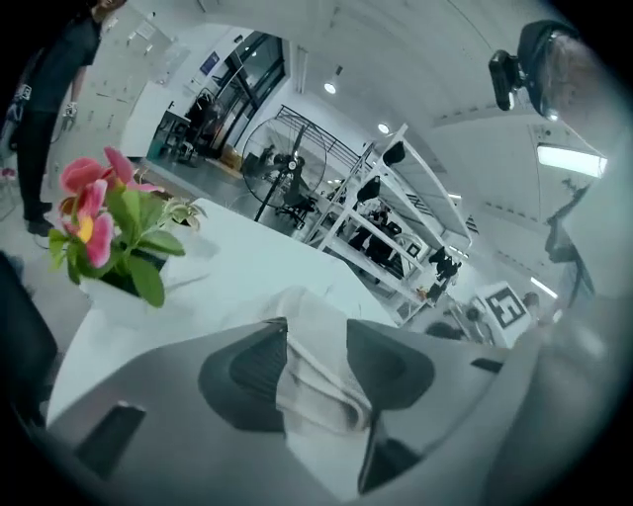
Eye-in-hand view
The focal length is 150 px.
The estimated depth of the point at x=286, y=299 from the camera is 0.28m.
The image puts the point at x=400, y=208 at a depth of 1.68m.
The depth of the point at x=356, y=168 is 1.64m.
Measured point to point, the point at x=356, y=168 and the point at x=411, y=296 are 1.92m apart.
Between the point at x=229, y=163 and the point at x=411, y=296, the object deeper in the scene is the point at x=229, y=163.
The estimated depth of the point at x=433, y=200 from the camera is 1.66m.
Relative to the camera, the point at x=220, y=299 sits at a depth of 0.19m.
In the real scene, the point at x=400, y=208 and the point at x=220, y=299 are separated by 1.99m, point to point.
